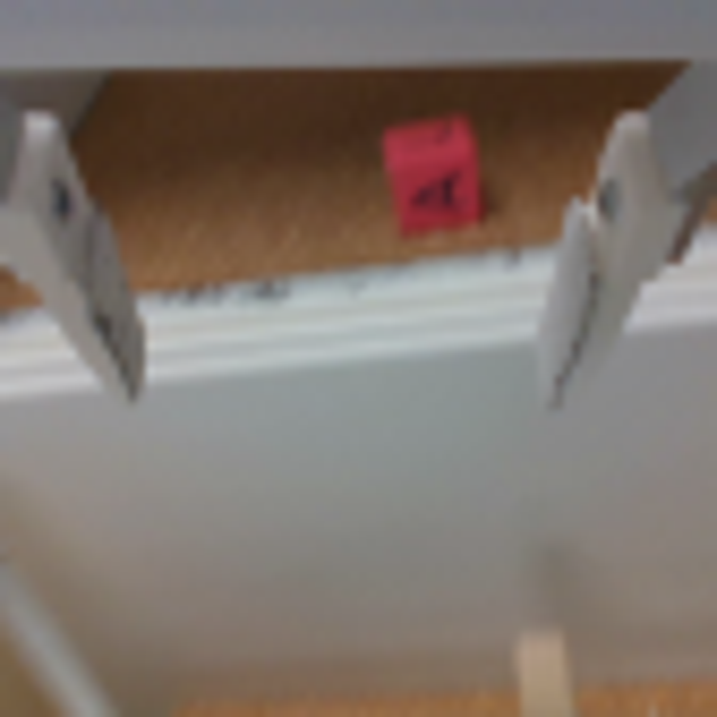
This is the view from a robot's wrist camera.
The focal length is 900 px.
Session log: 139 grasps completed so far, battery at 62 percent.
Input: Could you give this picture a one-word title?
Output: Reaching
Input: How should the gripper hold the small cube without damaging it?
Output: Gently, by two opposite sides
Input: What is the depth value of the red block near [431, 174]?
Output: Around 0.440 m.
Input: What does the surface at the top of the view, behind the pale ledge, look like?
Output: Brown and speckled, like cork or wood
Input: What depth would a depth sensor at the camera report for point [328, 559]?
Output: I'd estimate 0.387 m.
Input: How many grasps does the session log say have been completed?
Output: The log says 139 grasps have been completed.
